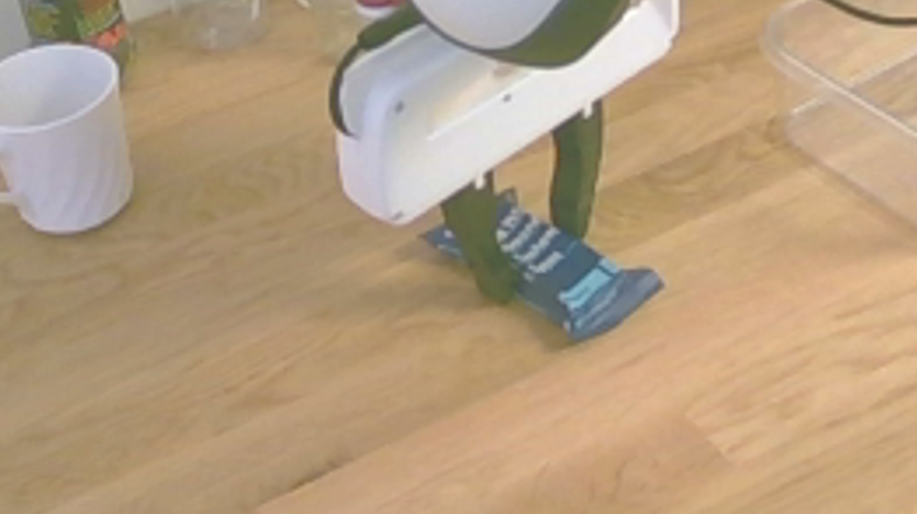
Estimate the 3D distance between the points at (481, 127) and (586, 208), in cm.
11.8
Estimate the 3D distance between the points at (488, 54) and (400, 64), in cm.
12.8
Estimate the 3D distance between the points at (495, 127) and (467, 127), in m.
0.019
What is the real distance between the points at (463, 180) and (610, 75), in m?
0.099
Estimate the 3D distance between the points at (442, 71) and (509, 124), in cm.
5.9
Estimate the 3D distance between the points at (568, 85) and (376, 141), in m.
0.116
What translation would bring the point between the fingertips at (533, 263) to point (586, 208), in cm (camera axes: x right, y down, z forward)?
2.7, -3.0, -0.7
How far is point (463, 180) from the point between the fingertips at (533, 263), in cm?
11.2
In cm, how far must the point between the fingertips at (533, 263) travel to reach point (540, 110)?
11.2
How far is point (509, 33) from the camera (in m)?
0.462
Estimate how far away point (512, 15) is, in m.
0.456
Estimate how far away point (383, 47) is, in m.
0.595
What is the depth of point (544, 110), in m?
0.665
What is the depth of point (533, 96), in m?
0.656
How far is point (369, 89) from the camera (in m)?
0.598
